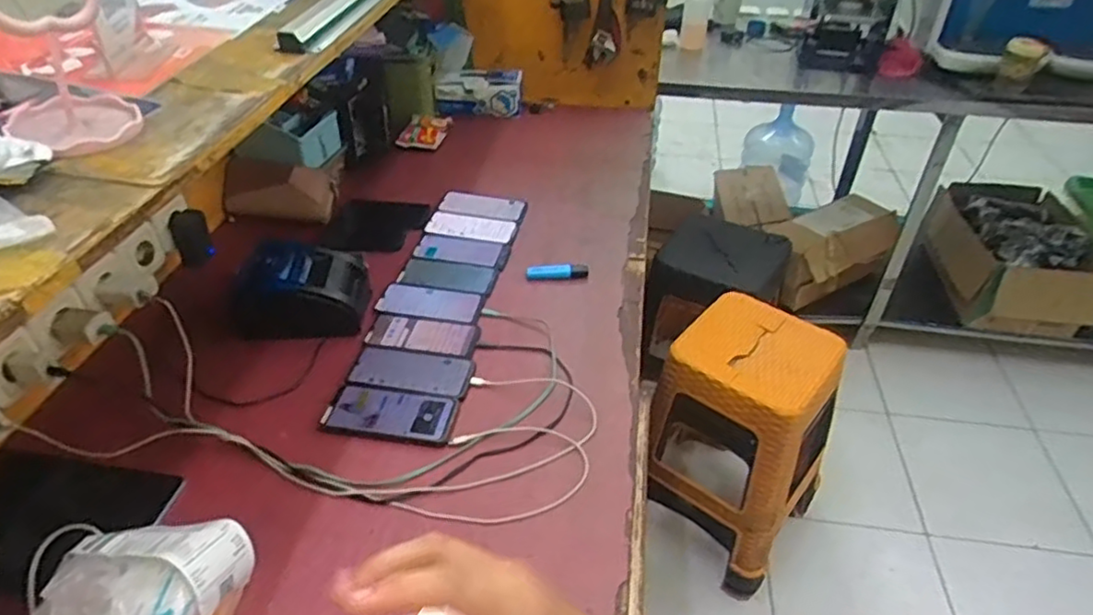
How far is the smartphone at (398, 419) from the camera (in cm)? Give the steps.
Edges: (328, 407), (453, 424)
Actual size parallel to the image plane ≈ 16.7 cm
Size in the image = √((453 - 328)² + (424 - 407)²) = 126 px
Focal length ≈ 660 px
Depth = focal length · actual size / size in the image = 660 · 16.7 / 126 = 87.5 cm
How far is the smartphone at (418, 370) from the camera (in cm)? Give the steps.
Edges: (353, 364), (470, 380)
Actual size parallel to the image plane ≈ 16.6 cm
Size in the image = √((470 - 353)² + (380 - 364)²) = 118 px
Depth = focal length · actual size / size in the image = 660 · 16.6 / 118 = 92.8 cm
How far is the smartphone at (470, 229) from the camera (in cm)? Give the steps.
Edges: (427, 221), (515, 234)
Actual size parallel to the image plane ≈ 16.5 cm
Size in the image = √((515 - 427)² + (234 - 221)²) = 89 px
Depth = focal length · actual size / size in the image = 660 · 16.5 / 89 = 122.4 cm
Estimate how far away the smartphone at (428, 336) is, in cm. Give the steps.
Edges: (369, 330), (477, 342)
Actual size parallel to the image plane ≈ 16.4 cm
Size in the image = √((477 - 369)² + (342 - 330)²) = 109 px
Depth = focal length · actual size / size in the image = 660 · 16.4 / 109 = 99.3 cm
